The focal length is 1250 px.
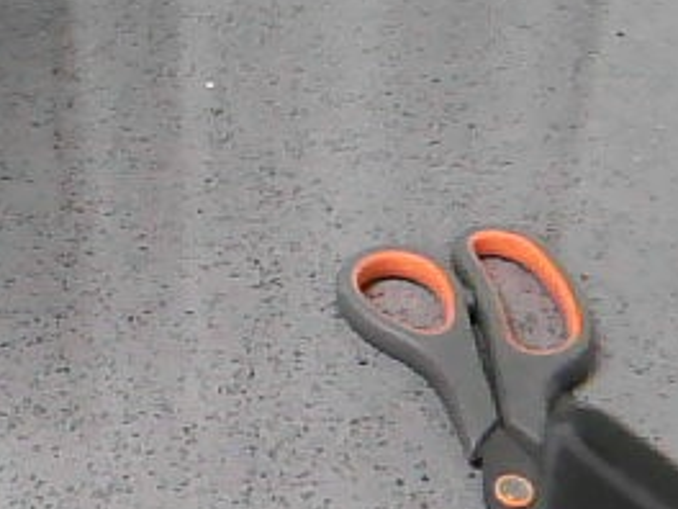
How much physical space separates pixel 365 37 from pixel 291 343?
21.3 cm

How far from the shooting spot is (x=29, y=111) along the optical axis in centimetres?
51.0

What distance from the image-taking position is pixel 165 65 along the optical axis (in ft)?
1.798

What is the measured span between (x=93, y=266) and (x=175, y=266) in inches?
1.13

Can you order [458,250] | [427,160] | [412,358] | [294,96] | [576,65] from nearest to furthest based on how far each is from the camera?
1. [412,358]
2. [458,250]
3. [427,160]
4. [294,96]
5. [576,65]

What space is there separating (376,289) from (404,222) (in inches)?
1.61

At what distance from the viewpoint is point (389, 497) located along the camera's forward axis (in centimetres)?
36.0

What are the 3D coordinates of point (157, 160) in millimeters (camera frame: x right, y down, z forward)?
(-70, -36, 486)

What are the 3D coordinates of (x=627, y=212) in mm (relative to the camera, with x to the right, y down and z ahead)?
(104, -16, 478)

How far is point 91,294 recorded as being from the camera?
0.420 m

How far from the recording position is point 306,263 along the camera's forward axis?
441mm

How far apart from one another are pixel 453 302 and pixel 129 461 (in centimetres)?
11.7

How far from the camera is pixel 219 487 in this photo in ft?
1.173

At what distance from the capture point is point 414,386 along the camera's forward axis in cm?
39.7

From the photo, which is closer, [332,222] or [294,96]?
[332,222]

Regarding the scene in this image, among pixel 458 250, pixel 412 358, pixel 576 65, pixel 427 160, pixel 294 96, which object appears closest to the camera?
pixel 412 358

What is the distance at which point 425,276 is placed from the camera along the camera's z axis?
1.407 ft

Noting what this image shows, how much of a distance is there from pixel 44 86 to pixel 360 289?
185 mm

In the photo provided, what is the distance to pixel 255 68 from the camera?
550 mm

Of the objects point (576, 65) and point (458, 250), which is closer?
point (458, 250)

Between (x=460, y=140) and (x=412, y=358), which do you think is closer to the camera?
(x=412, y=358)

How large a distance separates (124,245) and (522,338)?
13.9 cm

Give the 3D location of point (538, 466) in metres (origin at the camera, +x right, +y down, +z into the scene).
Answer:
(0.054, 0.058, 0.364)
